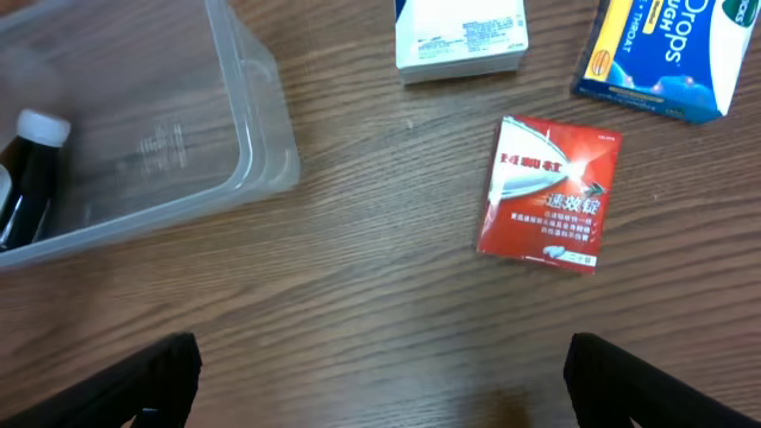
Query: Can I get the width of the red-and-white packet? [m]
Result: About 0.069 meters
